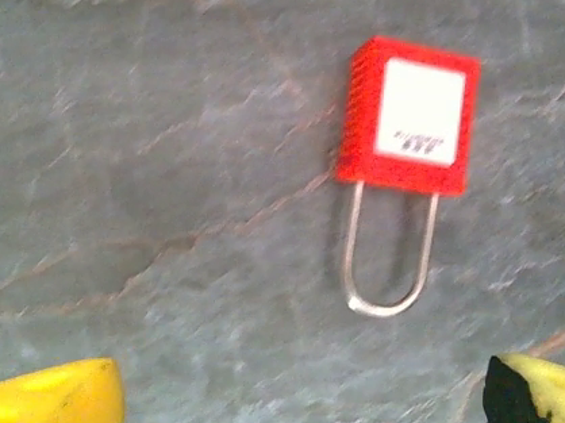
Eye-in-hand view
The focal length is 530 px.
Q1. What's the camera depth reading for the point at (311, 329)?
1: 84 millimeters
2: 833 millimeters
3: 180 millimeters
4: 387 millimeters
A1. 3: 180 millimeters

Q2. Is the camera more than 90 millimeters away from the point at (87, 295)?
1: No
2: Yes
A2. 2: Yes

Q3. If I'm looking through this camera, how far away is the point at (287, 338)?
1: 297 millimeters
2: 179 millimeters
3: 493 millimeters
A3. 2: 179 millimeters

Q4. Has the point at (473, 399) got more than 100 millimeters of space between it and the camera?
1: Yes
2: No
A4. 1: Yes

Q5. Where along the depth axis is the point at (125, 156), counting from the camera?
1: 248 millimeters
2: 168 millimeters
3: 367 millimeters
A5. 2: 168 millimeters

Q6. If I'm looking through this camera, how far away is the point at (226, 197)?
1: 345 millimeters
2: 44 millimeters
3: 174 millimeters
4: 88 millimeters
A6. 3: 174 millimeters

